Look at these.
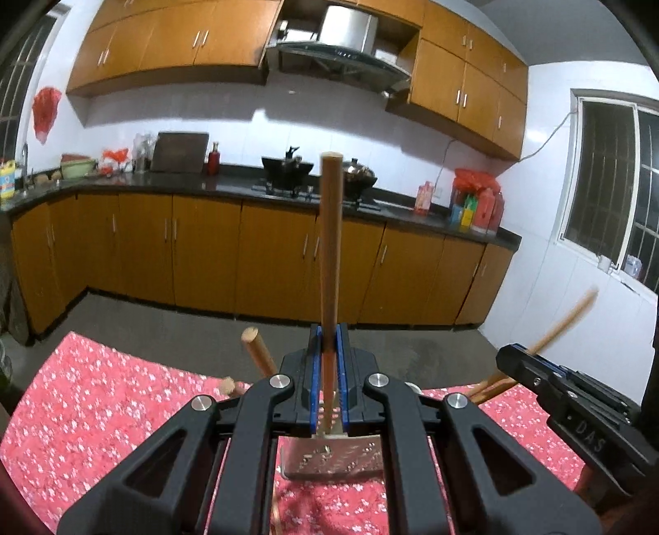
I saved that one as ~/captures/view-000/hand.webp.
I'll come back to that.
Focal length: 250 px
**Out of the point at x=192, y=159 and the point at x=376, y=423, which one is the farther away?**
the point at x=192, y=159

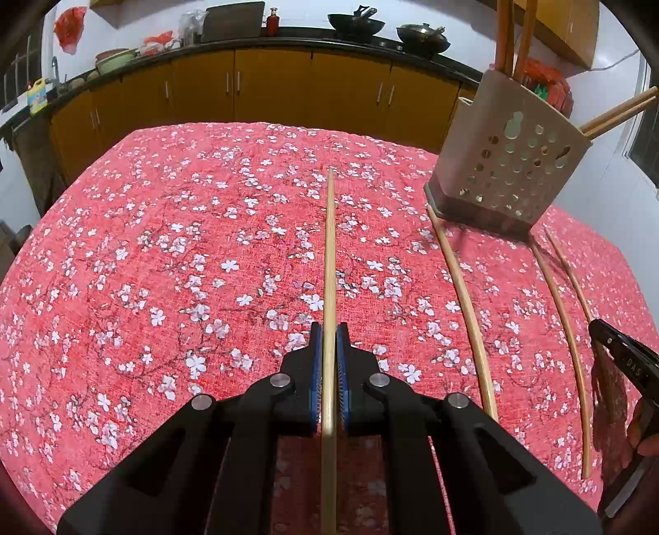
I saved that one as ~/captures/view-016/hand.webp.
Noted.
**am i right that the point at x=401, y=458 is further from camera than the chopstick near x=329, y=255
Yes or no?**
no

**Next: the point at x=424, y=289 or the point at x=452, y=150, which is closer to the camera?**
the point at x=424, y=289

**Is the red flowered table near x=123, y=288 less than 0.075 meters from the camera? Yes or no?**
no

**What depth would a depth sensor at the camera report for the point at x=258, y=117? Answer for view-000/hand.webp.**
1.50 meters

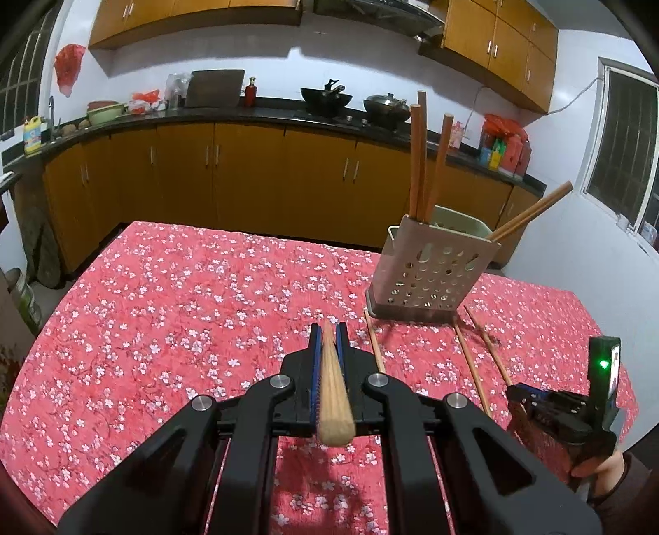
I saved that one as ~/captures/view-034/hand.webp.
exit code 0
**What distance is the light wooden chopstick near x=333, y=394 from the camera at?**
0.08 meters

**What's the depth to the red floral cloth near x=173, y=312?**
0.26 meters

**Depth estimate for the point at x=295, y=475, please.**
0.16 meters

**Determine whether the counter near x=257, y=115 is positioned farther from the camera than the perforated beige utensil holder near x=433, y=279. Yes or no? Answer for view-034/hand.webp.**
yes

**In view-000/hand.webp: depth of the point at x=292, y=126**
1.56 meters

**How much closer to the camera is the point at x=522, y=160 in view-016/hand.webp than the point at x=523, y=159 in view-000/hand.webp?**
1.35 meters

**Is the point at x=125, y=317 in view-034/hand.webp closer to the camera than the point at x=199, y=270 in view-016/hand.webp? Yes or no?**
no

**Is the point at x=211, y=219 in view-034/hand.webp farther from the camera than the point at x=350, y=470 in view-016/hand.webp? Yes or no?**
yes

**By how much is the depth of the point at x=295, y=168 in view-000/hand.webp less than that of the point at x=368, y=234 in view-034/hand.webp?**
0.26 meters

